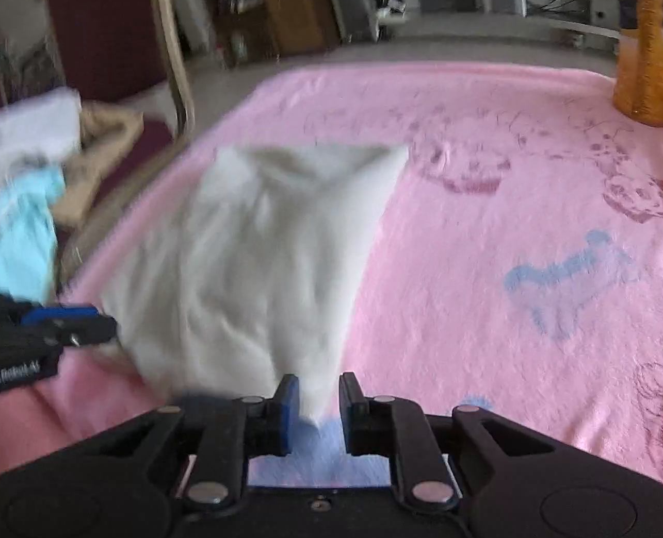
Point (238,4) has a depth from the camera of 2.032m.
The pink blanket at pixel (520,223) sits 0.282m from the camera.
Between point (9,163) and point (64,39), the object deeper in the scene is point (64,39).
From the look of it, point (578,28) is 1.498m from the camera.
In this photo, of point (320,397) and point (284,428), the more distant one is point (320,397).
Looking through the camera, point (297,181) is about 0.320m away.
